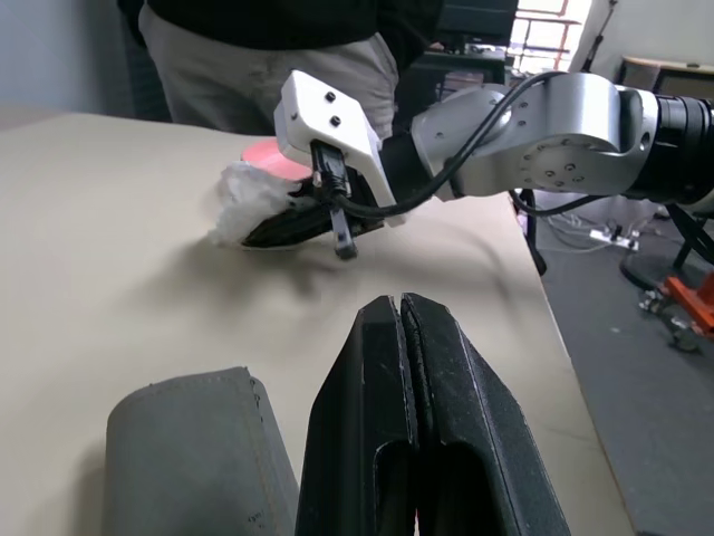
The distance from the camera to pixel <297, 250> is 0.33 meters.
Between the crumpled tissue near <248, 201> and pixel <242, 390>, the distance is 0.15 meters.
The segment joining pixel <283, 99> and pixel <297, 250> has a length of 0.12 meters.
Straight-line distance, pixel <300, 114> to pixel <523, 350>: 0.18 meters.
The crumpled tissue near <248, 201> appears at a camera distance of 0.29 meters.
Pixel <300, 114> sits 0.23 meters from the camera.
